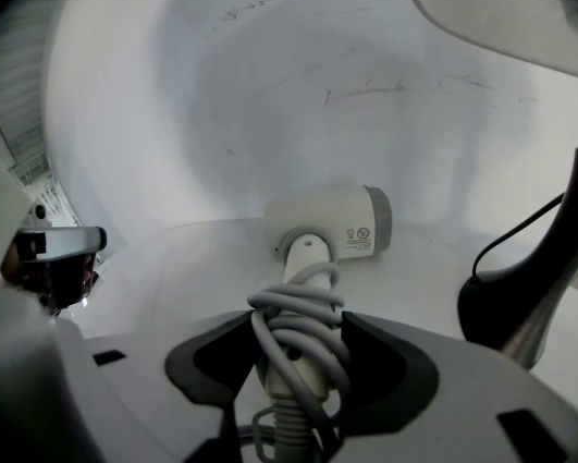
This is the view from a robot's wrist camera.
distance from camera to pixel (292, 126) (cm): 18.9
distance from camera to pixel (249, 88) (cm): 17.2
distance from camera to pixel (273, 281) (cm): 17.5
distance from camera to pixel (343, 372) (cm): 6.5
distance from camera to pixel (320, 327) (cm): 7.7
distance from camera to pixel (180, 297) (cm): 18.7
